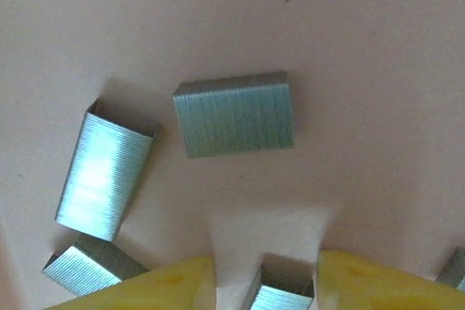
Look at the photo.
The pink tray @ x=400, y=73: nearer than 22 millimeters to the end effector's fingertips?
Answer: No.
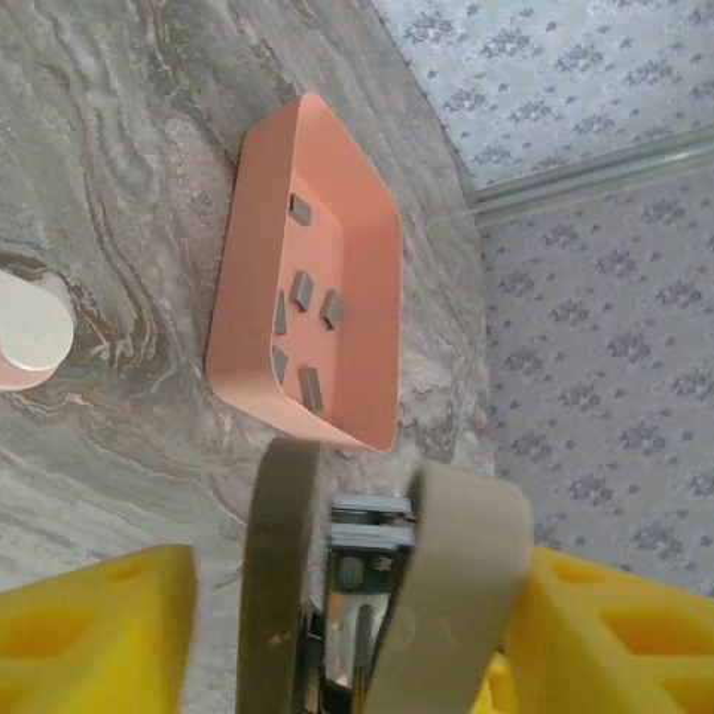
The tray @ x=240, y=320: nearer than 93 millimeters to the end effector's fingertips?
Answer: No.
